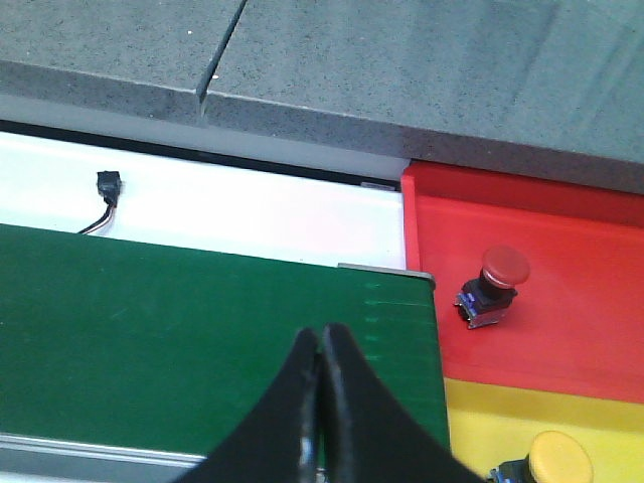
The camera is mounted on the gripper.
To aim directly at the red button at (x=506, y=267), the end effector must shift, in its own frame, down.
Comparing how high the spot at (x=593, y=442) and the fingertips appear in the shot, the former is lower.
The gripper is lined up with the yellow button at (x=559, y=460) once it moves 14.1cm right and 16.5cm down.
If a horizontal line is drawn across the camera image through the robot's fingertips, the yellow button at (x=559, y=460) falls below it.
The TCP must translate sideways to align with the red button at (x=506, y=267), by 14.5cm right.
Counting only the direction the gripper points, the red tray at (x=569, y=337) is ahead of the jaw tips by 29.2cm.
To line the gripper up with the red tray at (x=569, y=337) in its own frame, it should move 22.0cm right and 17.8cm down.
